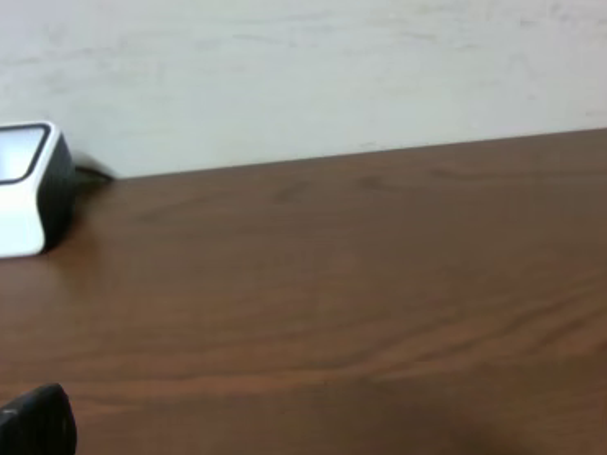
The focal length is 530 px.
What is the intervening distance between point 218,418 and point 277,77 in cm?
38.2

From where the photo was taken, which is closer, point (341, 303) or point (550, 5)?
point (341, 303)

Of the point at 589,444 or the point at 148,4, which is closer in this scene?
the point at 589,444

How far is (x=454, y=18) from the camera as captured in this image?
1.810 ft

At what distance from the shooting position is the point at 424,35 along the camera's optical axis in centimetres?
55.9

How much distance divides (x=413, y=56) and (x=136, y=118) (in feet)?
1.007

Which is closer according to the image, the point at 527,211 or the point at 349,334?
the point at 349,334

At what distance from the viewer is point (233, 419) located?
0.301m

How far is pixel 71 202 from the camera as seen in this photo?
0.554 meters

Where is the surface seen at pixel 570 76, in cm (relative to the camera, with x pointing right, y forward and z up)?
(30.3, 58.5, 17.2)

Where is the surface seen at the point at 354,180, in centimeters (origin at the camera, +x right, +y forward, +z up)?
(5.4, 55.1, 4.8)

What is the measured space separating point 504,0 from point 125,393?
514 millimetres

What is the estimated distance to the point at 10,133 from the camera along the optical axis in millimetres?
526

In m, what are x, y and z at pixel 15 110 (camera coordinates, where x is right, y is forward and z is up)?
(-0.304, 0.578, 0.124)

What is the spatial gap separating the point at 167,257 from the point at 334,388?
0.683 feet

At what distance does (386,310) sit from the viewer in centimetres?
36.9

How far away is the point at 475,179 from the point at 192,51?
31.9 cm

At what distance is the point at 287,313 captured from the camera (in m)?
0.377

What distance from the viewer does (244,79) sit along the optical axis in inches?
22.58

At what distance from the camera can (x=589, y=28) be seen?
56.2 centimetres

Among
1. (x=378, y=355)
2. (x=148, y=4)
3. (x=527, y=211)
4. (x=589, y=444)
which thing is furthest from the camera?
(x=148, y=4)

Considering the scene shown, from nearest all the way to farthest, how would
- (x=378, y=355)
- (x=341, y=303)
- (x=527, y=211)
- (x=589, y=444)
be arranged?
(x=589, y=444) < (x=378, y=355) < (x=341, y=303) < (x=527, y=211)

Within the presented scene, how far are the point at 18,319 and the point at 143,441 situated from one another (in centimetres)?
17.1
